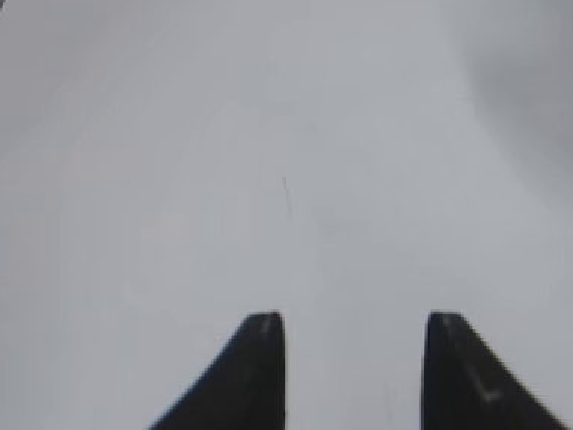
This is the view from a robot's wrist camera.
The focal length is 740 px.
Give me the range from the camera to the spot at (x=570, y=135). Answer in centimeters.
48.7 cm
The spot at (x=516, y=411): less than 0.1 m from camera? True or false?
True
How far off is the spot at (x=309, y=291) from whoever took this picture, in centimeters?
42.8 cm
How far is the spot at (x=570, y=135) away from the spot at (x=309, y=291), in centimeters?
21.1 cm
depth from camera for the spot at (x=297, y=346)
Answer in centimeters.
40.7 cm
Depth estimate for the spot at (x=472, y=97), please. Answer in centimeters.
52.2 cm
